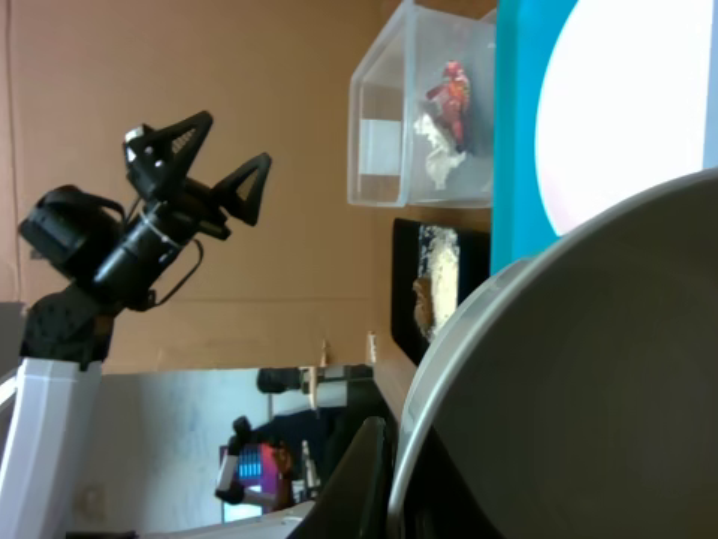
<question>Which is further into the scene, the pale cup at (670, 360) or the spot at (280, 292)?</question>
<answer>the spot at (280, 292)</answer>
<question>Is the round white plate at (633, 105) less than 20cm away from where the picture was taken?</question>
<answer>no</answer>
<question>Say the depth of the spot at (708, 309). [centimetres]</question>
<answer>Looks like 11.6cm.</answer>
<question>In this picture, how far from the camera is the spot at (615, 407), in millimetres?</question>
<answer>I'd estimate 124mm.</answer>
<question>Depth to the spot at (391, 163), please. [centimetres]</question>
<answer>Maybe 74.8cm.</answer>
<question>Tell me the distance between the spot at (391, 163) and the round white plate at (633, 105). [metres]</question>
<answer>Best guess: 0.485m.</answer>
